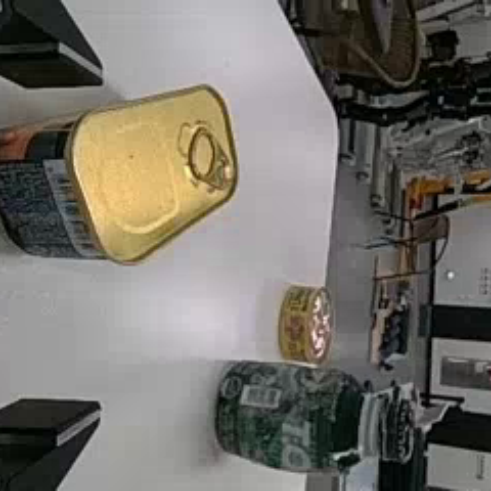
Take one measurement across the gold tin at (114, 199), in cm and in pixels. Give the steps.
True size ~ 5.3 cm
Opposite edges: (95, 111), (128, 263)
Size in pixels = sqrt((128 - 95)**2 + (263 - 111)**2) = 156 px
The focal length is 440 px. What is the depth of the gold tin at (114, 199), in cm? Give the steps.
Depth = focal length * true size / size in pixels = 440 * 5.3 / 156 = 14.9 cm
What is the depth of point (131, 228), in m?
0.164
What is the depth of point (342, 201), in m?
3.567
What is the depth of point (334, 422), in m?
0.277
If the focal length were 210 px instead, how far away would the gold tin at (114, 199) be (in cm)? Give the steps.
Depth = focal length * true size / size in pixels = 210 * 5.3 / 156 = 7.1 cm
